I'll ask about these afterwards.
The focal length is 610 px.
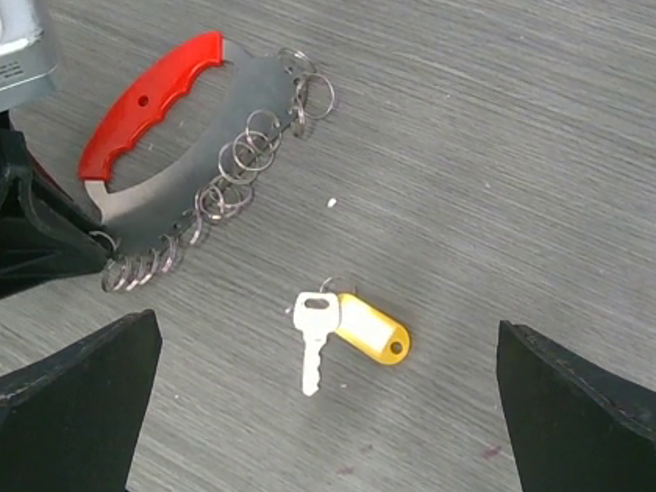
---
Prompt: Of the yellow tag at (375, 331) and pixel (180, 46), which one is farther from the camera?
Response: pixel (180, 46)

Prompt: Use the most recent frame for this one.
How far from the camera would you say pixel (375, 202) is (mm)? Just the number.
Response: 325

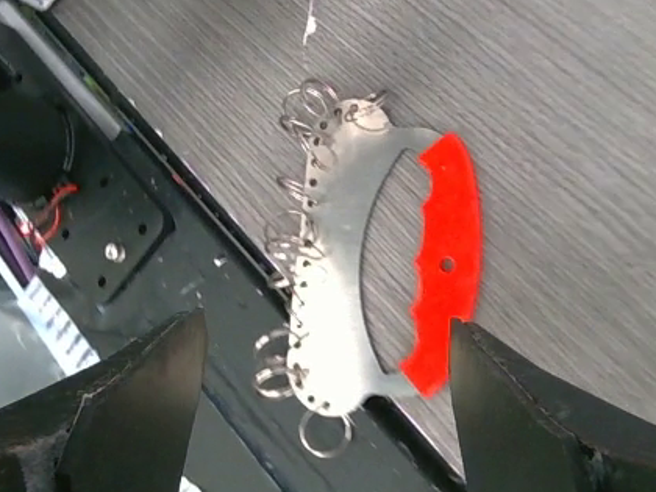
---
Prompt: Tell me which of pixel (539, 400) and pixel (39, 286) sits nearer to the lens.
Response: pixel (539, 400)

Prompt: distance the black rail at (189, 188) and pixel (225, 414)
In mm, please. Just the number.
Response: 124

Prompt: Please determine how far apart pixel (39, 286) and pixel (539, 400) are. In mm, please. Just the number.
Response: 346

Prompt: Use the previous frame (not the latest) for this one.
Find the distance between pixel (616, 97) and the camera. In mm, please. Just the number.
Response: 309

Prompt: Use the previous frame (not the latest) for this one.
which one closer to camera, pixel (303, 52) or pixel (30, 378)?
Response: pixel (30, 378)

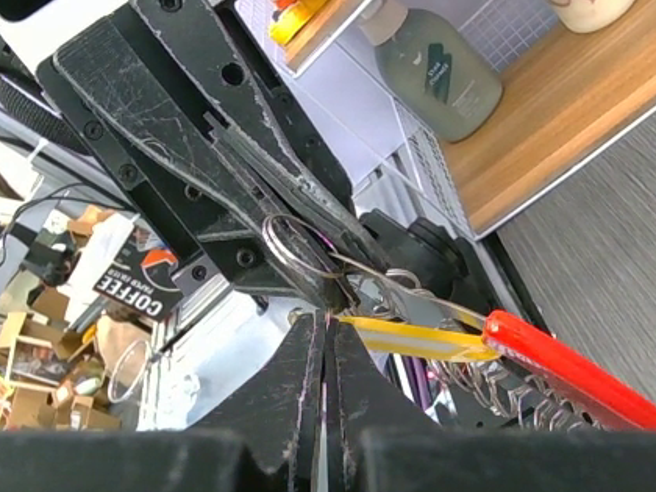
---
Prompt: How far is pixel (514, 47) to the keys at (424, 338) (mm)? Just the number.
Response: 587

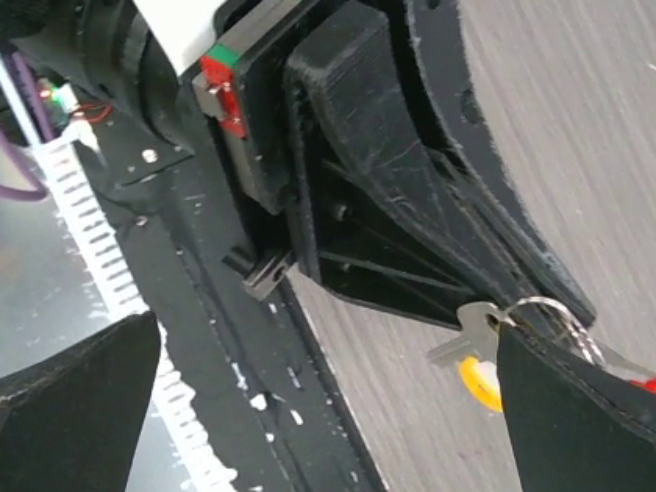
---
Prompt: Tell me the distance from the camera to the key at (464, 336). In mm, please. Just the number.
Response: 192

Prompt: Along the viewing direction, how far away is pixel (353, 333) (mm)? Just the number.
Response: 506

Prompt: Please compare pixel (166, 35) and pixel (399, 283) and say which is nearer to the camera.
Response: pixel (166, 35)

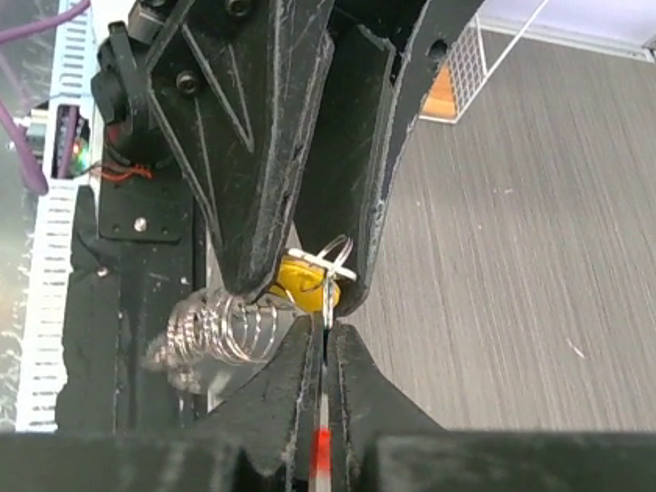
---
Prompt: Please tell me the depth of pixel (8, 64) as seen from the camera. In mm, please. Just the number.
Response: 560

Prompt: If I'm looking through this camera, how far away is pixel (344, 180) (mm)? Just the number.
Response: 181

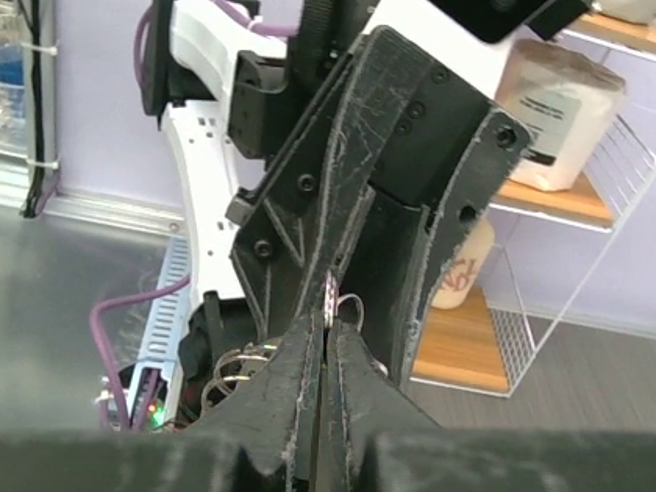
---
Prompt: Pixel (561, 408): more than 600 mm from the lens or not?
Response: yes

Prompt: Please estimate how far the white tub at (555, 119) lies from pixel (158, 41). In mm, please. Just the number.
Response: 354

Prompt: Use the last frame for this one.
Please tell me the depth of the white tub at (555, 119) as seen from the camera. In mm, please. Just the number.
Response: 544

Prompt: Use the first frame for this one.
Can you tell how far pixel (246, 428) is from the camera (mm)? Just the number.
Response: 320

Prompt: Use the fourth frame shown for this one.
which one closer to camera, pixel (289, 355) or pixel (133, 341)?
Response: pixel (133, 341)

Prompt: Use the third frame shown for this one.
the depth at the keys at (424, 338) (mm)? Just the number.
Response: 147

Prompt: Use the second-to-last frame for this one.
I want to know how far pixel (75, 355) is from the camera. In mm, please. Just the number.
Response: 471

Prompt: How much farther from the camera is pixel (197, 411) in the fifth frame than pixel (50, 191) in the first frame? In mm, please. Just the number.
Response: 179

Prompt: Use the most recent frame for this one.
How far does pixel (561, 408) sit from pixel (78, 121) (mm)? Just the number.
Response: 670

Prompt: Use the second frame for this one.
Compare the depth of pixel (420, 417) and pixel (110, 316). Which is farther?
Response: pixel (110, 316)

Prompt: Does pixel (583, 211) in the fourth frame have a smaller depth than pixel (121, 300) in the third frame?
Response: yes

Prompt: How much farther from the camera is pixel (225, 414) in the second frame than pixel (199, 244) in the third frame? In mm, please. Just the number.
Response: 92

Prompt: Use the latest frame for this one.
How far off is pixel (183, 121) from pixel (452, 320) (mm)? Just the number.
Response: 417

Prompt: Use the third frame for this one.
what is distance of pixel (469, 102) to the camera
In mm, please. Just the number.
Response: 622

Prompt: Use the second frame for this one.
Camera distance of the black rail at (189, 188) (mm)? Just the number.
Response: 341

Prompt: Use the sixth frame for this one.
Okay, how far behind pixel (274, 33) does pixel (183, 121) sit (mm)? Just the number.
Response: 86

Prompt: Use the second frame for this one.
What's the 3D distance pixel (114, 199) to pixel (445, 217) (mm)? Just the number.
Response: 185

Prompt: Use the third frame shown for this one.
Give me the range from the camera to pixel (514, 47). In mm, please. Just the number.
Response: 656

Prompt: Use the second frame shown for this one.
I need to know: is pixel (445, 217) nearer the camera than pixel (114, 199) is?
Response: yes

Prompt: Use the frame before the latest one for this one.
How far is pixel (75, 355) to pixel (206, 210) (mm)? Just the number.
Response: 351

